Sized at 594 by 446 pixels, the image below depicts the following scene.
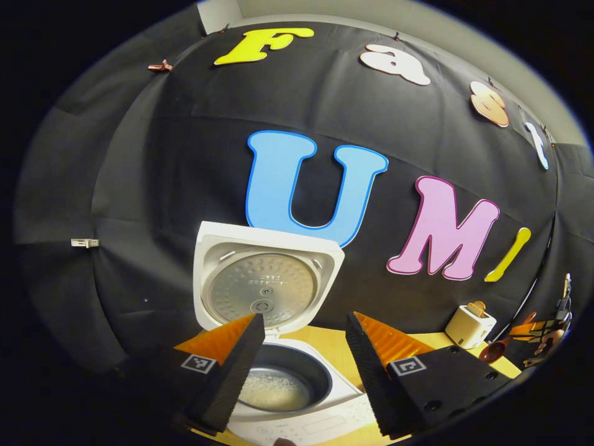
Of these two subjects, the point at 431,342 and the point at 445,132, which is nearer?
the point at 445,132

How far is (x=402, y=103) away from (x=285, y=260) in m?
0.547

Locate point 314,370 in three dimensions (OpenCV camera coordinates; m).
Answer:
(0.029, 0.332, 0.291)

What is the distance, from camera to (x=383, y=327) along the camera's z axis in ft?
0.334

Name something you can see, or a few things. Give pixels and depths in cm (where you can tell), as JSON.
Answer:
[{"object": "dark inner pot", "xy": [299, 362], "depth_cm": 31.7}, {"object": "white rice cooker", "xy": [339, 402]}, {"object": "spoon", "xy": [494, 352]}]

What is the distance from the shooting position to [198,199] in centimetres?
48.3

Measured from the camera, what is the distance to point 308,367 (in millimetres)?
302

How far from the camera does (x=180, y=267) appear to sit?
1.751 ft

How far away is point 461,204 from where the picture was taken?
406 millimetres

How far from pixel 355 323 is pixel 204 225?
0.738 ft

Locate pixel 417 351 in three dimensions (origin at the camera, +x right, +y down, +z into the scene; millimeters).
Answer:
(61, 75, 67)

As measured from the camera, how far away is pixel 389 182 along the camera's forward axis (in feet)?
1.400

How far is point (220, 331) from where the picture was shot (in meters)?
0.104

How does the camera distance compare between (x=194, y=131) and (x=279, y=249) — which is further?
(x=194, y=131)

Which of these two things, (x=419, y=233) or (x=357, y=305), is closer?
(x=419, y=233)

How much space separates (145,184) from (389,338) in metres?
0.676

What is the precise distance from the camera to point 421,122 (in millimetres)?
393

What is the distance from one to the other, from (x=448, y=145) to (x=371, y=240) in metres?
0.383
